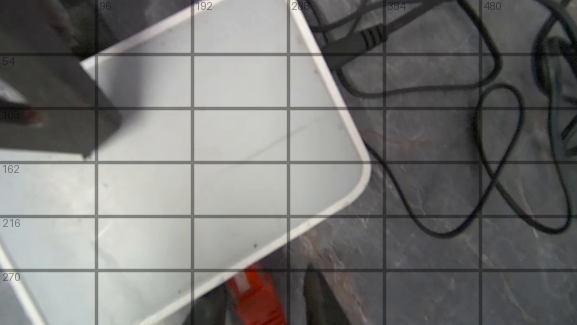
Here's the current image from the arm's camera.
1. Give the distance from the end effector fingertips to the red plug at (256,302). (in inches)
0.2 inches
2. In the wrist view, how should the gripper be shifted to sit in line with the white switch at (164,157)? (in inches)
1.1 inches to the left; 1.8 inches up
